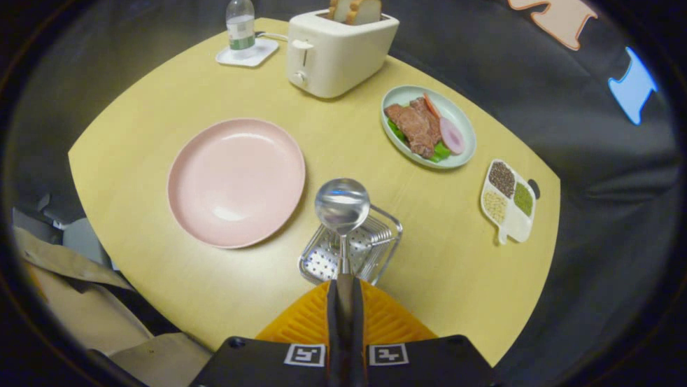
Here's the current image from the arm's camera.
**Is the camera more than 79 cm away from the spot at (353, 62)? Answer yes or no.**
No.

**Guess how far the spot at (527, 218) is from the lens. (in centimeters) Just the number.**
34

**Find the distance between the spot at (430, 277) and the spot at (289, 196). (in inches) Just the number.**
10

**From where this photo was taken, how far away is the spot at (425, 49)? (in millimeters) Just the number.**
491

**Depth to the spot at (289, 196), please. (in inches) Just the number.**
12

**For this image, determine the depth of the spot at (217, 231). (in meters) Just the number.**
0.28

